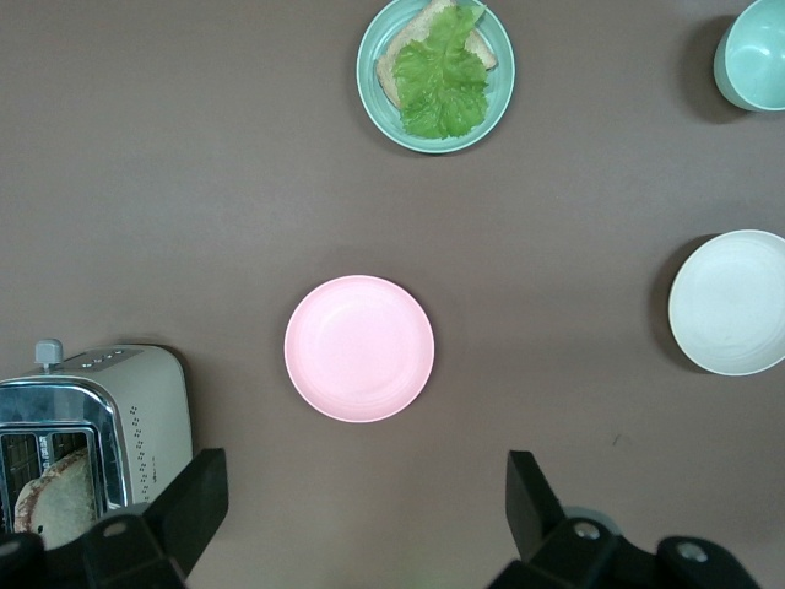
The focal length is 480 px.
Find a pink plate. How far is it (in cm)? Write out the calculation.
Location: (361, 347)
Opposite edges: (283, 349), (434, 349)
Size in the image = 434 - 283 = 151 px
True size ≈ 20.4 cm
Depth = focal length · true size / size in the image = 480 · 20.4 / 151 = 64.8 cm
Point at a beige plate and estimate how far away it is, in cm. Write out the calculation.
Location: (732, 302)
Opposite edges: (726, 233), (726, 374)
Size in the image = 374 - 233 = 141 px
True size ≈ 19.1 cm
Depth = focal length · true size / size in the image = 480 · 19.1 / 141 = 65.0 cm
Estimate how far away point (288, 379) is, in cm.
66.2
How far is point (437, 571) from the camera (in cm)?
69.8
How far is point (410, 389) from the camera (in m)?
0.655
